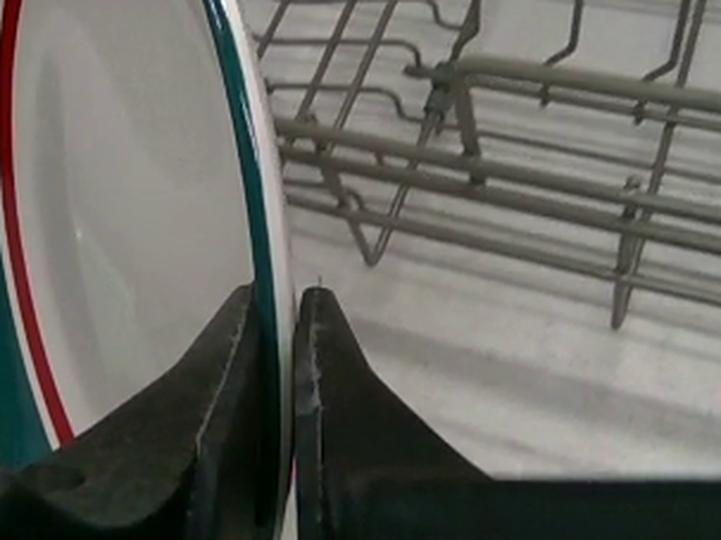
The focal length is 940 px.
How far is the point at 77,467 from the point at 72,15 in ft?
0.55

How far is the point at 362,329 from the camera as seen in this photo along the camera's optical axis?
449 mm

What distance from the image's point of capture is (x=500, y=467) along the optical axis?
40.9 cm

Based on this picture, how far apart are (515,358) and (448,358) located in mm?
30

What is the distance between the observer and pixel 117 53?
8.29 inches

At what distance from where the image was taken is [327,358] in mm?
111

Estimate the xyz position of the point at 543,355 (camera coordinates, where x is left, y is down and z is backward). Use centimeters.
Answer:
(-8.2, 3.8, -42.6)

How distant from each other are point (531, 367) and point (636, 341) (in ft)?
0.15

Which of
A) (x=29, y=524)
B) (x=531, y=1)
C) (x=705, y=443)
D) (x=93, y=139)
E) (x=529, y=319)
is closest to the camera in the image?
(x=29, y=524)

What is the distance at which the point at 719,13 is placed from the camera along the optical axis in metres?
0.48

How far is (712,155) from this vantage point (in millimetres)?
447

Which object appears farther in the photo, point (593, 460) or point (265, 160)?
point (593, 460)

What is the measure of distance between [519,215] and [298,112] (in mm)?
128

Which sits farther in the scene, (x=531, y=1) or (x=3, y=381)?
(x=531, y=1)

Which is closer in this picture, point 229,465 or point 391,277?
point 229,465

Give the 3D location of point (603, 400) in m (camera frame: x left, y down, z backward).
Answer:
(-0.105, 0.056, -0.413)

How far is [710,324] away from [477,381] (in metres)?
0.10

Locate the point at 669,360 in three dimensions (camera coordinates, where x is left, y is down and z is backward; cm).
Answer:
(-13.4, 3.9, -41.5)

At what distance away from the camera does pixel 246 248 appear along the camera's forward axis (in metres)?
0.19

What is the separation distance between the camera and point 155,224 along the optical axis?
0.21 meters

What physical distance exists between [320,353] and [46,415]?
0.16 meters

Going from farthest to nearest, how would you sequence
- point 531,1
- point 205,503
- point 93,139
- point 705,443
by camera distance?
point 531,1 > point 705,443 > point 93,139 > point 205,503

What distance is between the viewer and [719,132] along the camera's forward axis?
0.44 meters
